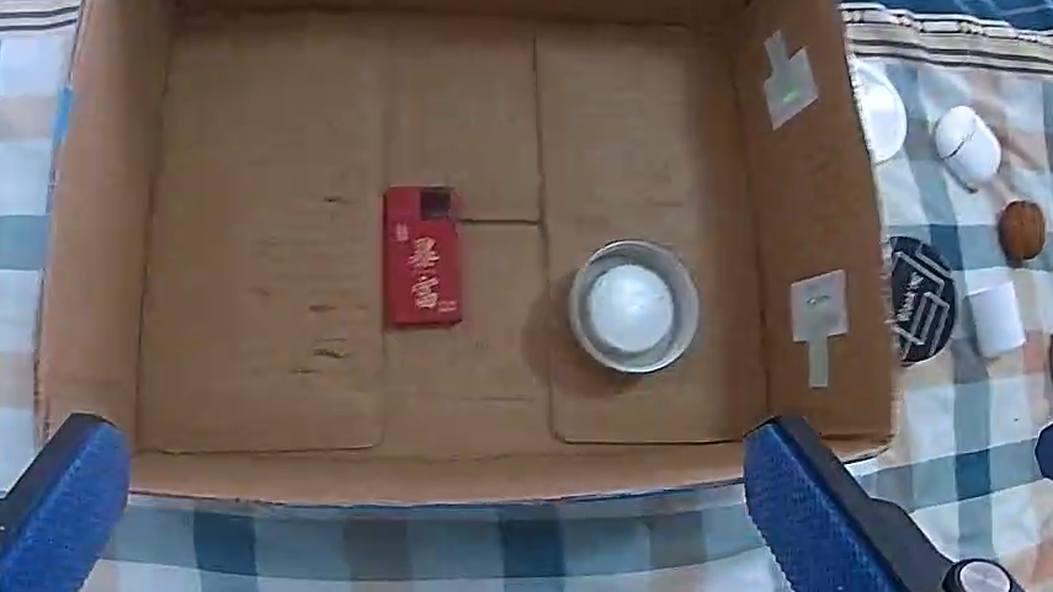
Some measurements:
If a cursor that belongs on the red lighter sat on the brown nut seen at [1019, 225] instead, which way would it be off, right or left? Right.
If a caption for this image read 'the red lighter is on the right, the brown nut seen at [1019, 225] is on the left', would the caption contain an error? Yes.
